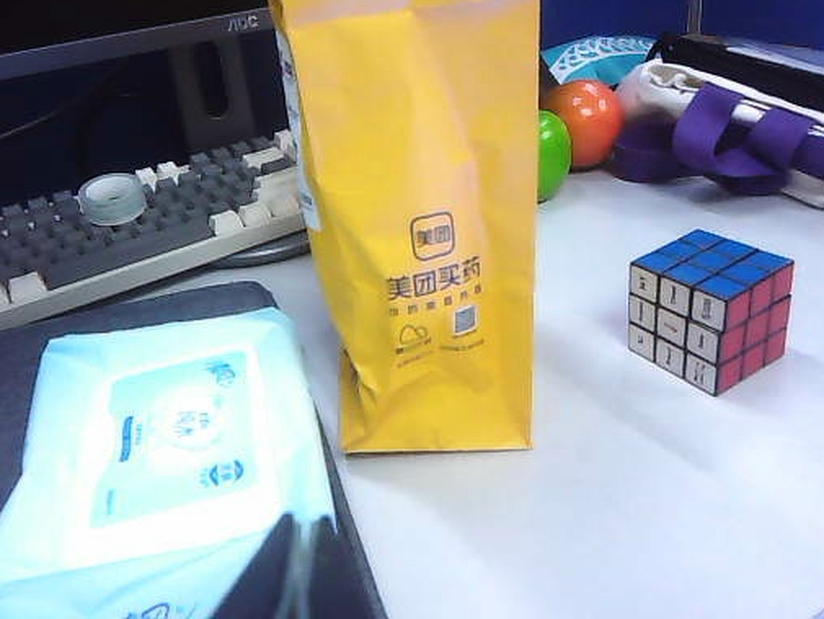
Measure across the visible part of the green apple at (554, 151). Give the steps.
Actual size ≈ 6.7 cm
Edge pixels: (554, 113), (554, 195)
Size in the image = 195 - 113 = 82 px
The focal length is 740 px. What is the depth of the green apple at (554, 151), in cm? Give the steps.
Depth = focal length × actual size / size in the image = 740 × 6.7 / 82 = 60.5 cm
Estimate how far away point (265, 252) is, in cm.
56.5
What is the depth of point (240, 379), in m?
0.319
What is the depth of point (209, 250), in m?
0.553
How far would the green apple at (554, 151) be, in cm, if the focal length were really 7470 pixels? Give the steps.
Depth = focal length × actual size / size in the image = 7470 × 6.7 / 82 = 610.4 cm
